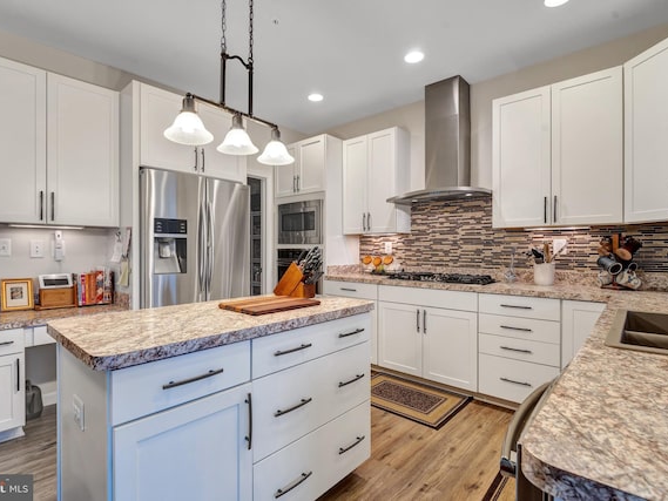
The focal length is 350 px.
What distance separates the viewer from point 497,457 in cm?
211

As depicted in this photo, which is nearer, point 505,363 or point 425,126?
point 505,363

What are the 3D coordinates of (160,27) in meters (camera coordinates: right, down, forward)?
(-1.22, -1.56, 2.44)

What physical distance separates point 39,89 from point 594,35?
13.2ft

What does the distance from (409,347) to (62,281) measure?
2905mm

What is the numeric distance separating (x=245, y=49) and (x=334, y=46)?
2.25 ft

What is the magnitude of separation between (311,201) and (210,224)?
126cm

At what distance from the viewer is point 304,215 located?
13.3 feet

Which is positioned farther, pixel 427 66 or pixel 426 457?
pixel 427 66

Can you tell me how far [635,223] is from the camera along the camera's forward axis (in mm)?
2412

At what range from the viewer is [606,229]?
9.03 feet

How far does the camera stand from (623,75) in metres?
2.41

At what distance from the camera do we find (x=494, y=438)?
7.57ft

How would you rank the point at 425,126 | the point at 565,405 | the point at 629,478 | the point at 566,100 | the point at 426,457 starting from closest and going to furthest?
the point at 629,478 < the point at 565,405 < the point at 426,457 < the point at 566,100 < the point at 425,126

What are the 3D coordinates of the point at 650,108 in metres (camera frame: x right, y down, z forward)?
(1.95, -0.88, 2.21)

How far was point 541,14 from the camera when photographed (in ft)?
7.69

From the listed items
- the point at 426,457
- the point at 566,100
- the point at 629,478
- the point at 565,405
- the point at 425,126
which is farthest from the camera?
the point at 425,126

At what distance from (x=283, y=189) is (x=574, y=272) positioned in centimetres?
307

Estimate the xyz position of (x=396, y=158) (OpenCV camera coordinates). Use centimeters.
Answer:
(64, -95, 368)

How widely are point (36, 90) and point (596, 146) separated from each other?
3.97 meters

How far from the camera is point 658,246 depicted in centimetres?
253

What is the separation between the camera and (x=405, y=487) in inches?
71.9

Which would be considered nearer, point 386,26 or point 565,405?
point 565,405
